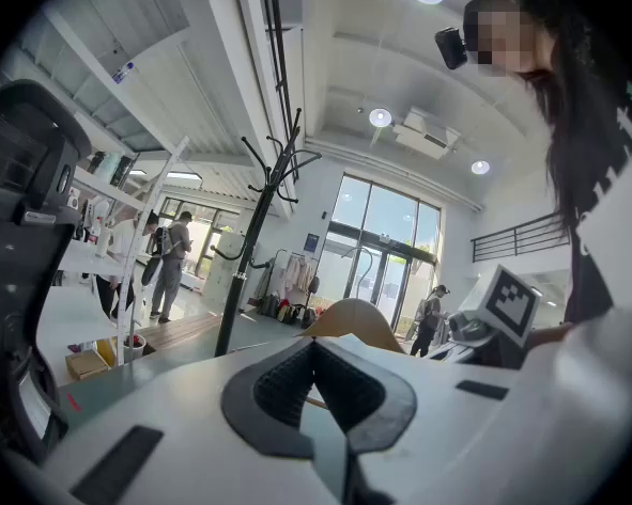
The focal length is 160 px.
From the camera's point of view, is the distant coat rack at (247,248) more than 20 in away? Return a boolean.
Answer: true
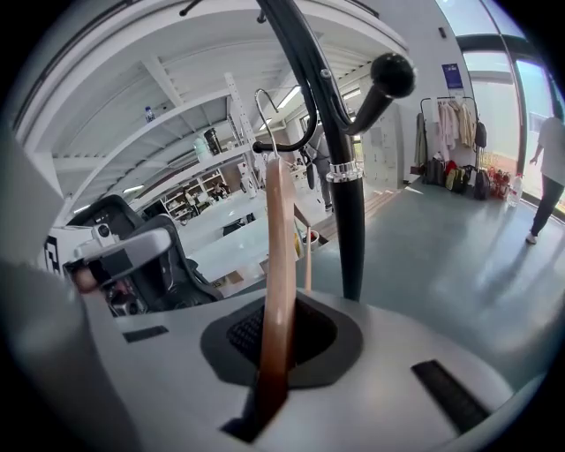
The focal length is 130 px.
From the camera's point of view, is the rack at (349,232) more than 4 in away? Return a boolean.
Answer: true
